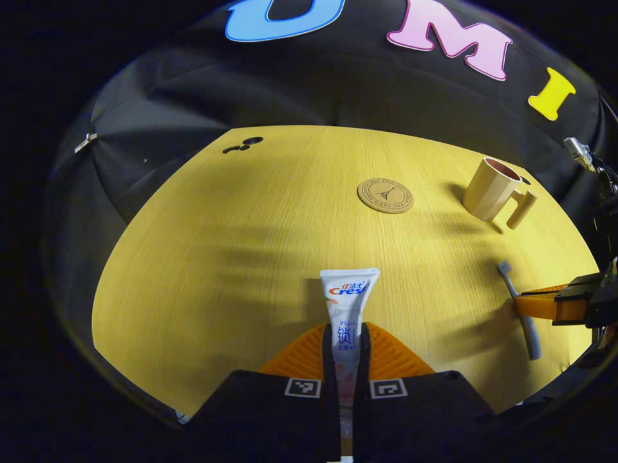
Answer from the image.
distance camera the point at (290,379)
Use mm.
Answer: 65 mm
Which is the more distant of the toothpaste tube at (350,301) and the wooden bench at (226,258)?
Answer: the wooden bench
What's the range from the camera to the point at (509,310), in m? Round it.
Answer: 0.14 m
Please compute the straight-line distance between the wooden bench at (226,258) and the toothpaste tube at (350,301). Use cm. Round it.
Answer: 15 cm
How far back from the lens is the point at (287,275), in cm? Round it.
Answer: 20 cm
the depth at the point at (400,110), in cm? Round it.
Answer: 44 cm
